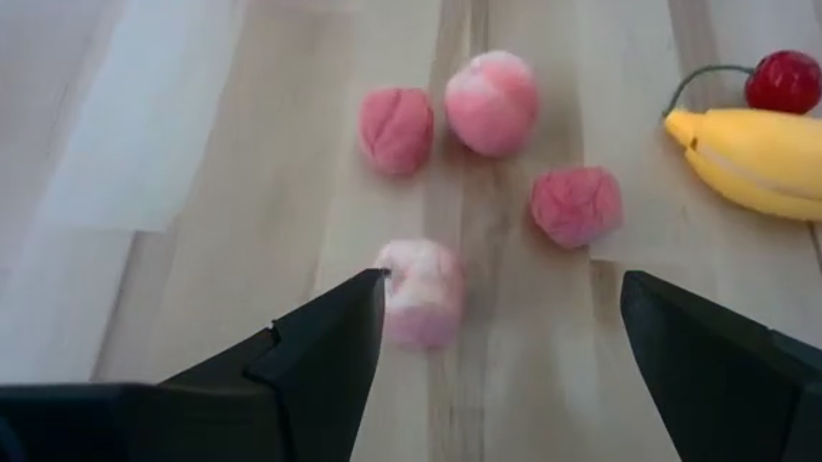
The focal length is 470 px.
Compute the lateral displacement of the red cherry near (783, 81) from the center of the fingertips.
10.9 cm to the right.
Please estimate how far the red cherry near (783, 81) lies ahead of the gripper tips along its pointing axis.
8.1 cm.
